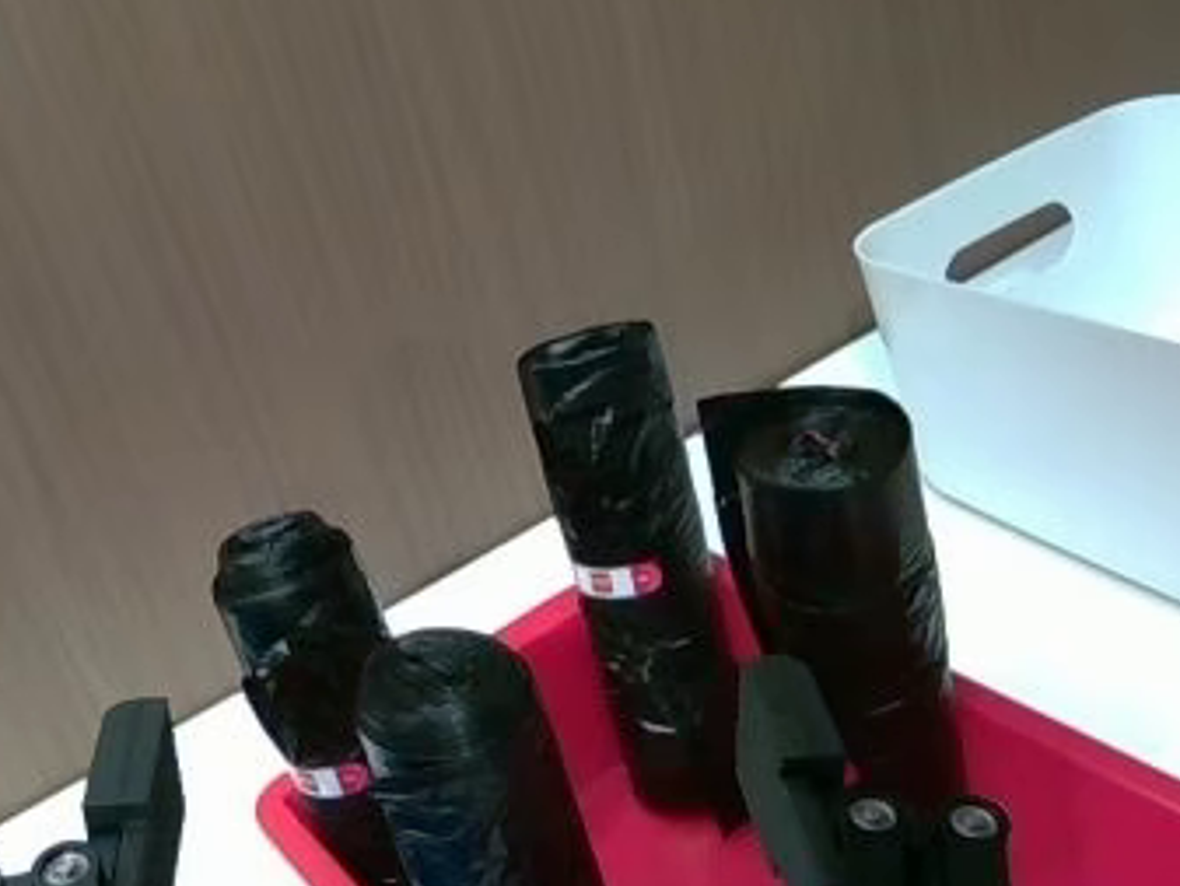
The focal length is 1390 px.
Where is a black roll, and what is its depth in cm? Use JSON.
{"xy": [470, 779], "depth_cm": 29.2}
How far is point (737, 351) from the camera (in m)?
0.711
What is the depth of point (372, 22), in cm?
58.7
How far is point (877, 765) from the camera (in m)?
0.359
